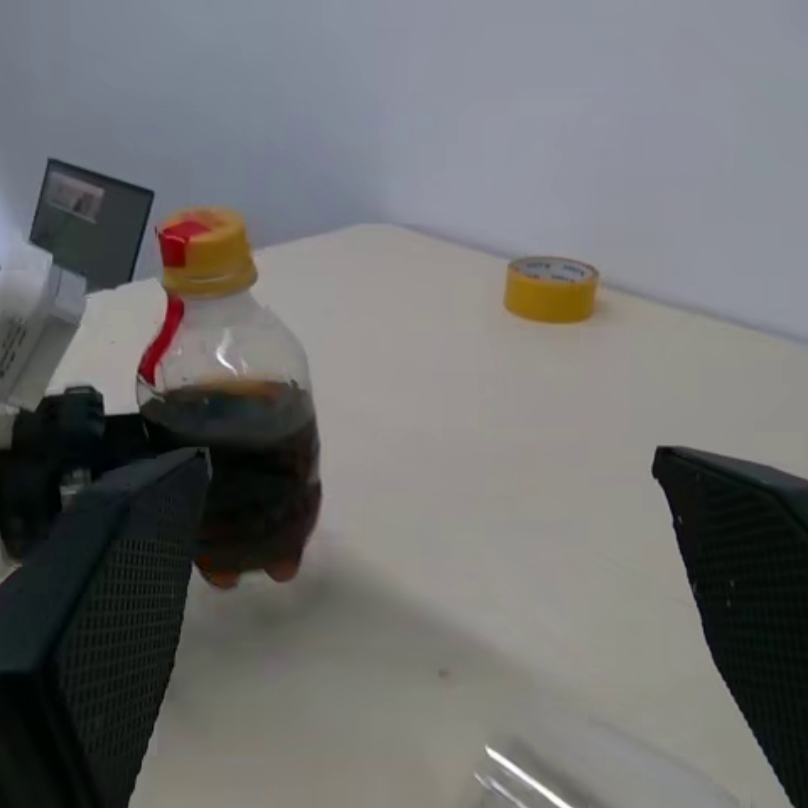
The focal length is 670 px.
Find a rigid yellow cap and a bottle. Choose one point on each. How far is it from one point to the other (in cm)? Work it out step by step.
Rigid yellow cap: at (206, 248), depth ≈ 22.7 cm
Bottle: at (240, 355), depth ≈ 24.4 cm
Gap across the image ≈ 3.6 cm
Depth gap = 24.4 - 22.7 = 1.7 cm
Distance = √(gap across the image² + depth gap²) = √(3.6² + 1.7²) = 4.0 cm
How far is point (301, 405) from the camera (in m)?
0.26
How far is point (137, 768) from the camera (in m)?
0.07
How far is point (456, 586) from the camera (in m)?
0.35
